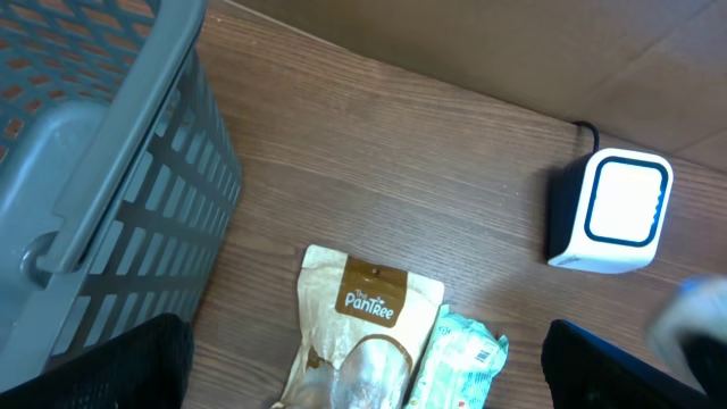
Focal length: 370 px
<question>Please say which is farther from the gripper's fingertips: the grey basket at (x=119, y=165) or the PanTree snack bag at (x=367, y=302).
Options: the PanTree snack bag | the grey basket</question>
<answer>the PanTree snack bag</answer>
<question>To get to the grey basket at (x=119, y=165), must the teal pack move right or left in the picture?
Options: right | left</question>
<answer>left</answer>
<question>With respect to the teal pack, does the grey basket at (x=119, y=165) appear down or up in the frame?
Options: up | down</question>
<answer>up</answer>
